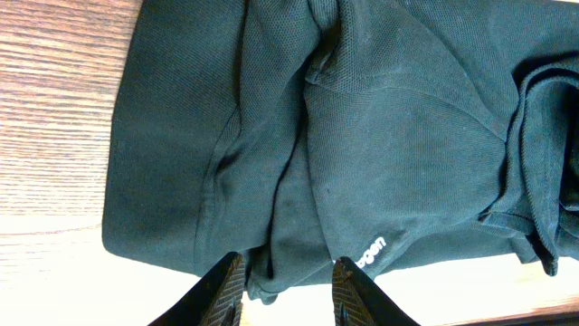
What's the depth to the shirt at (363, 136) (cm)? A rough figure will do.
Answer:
~14 cm
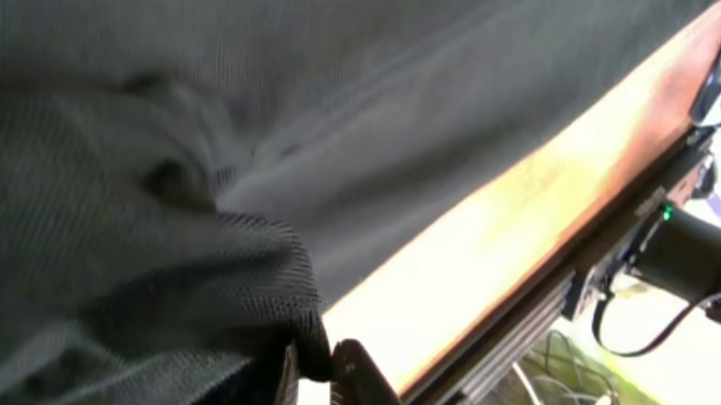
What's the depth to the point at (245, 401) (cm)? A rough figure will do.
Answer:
~7 cm
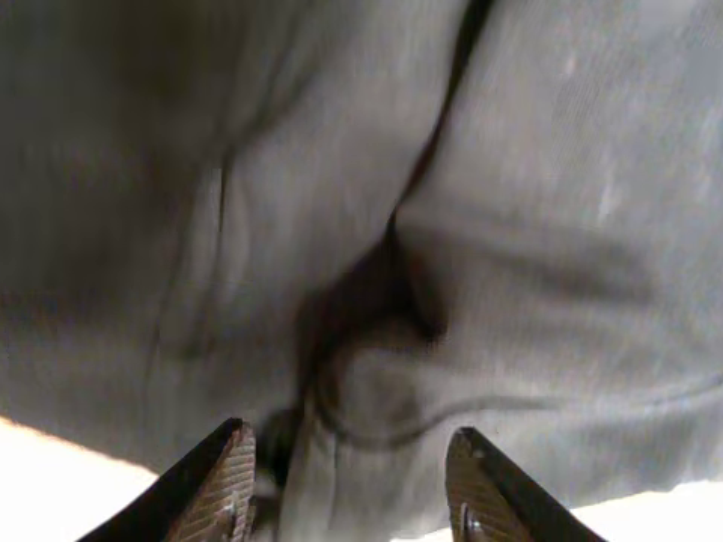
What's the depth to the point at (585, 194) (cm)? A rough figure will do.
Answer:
~13 cm
